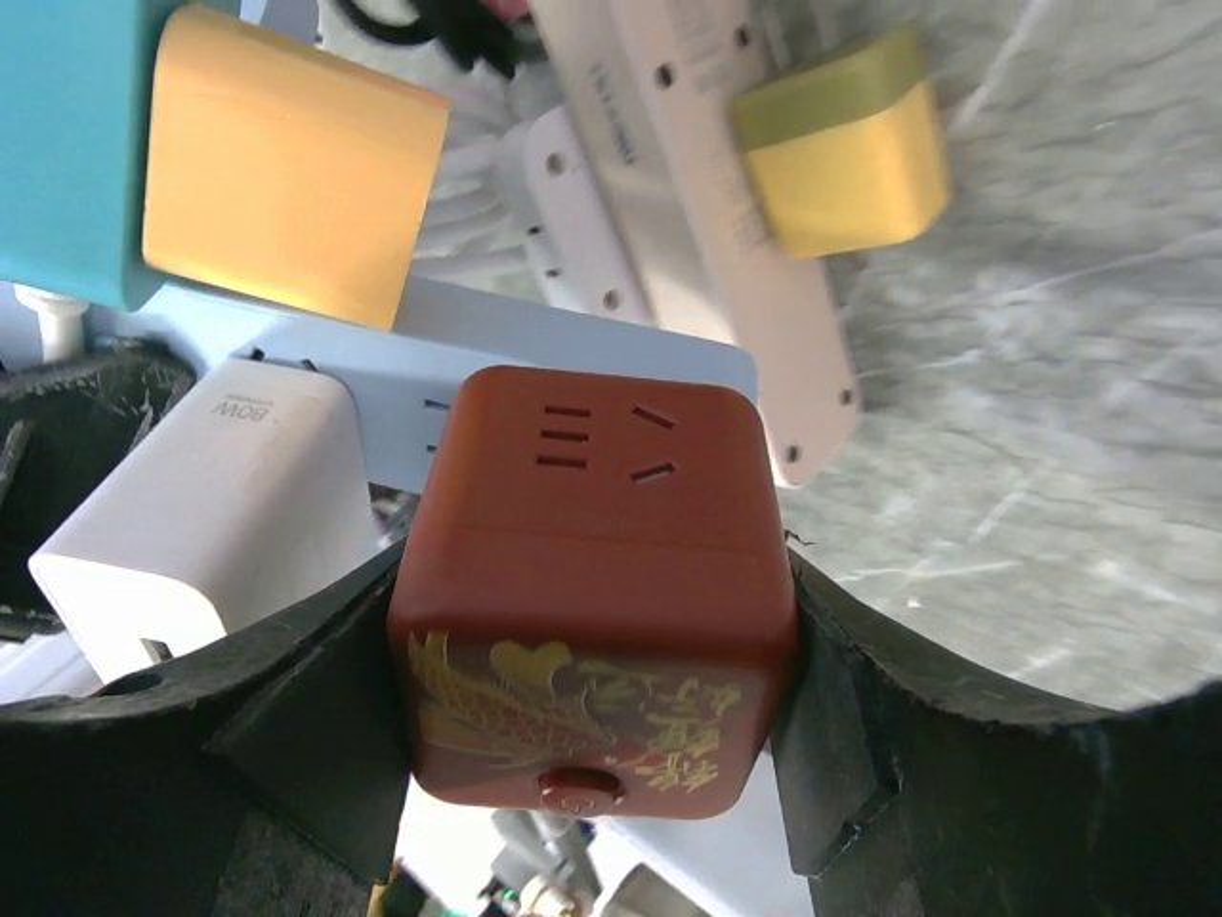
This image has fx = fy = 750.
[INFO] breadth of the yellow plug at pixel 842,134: 4.7cm.
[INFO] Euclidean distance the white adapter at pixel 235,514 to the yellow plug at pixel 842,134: 14.9cm.
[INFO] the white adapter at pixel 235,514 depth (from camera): 12.7cm.
